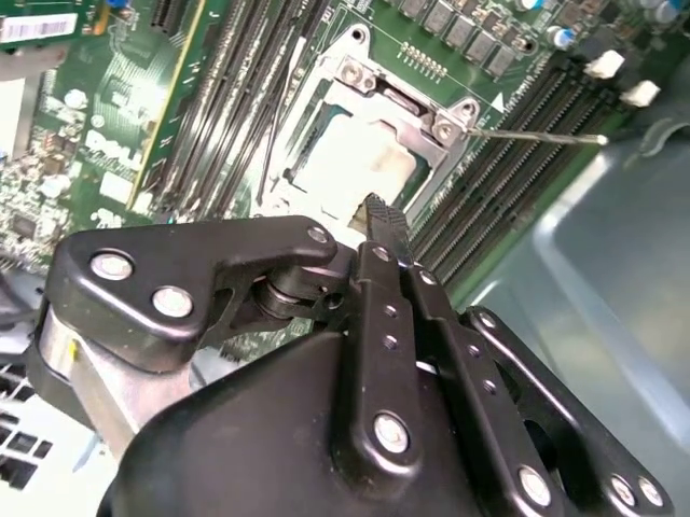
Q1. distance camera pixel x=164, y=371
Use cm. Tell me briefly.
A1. 7.1 centimeters or so.

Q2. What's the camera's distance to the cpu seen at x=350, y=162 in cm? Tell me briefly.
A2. Somewhere near 18.9 centimeters.

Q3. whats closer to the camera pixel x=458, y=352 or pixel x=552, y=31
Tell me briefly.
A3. That would be pixel x=458, y=352.

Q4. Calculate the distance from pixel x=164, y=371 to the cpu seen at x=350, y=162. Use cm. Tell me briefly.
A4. That's roughly 13.7 centimeters.

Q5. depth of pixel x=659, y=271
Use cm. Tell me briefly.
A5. 14.7 centimeters or so.

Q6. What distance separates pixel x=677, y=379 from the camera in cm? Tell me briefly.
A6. Depth: 12.6 centimeters.

